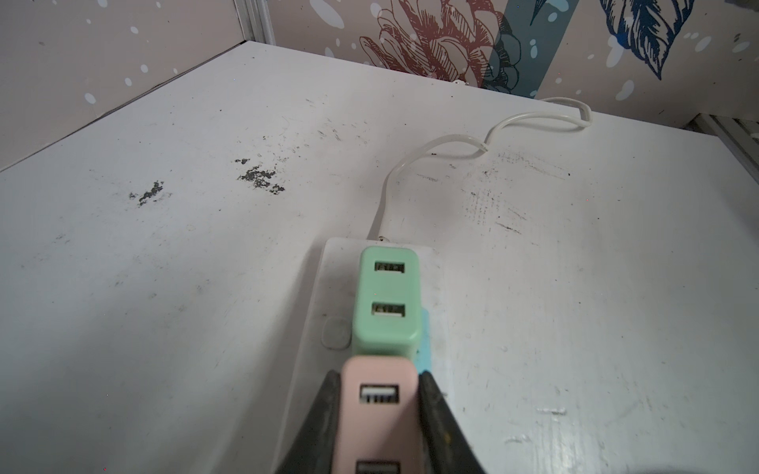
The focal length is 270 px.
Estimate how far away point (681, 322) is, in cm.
18.4
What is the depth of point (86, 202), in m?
0.22
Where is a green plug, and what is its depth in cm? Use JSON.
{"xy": [388, 293], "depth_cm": 10.3}
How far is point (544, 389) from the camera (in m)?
0.15
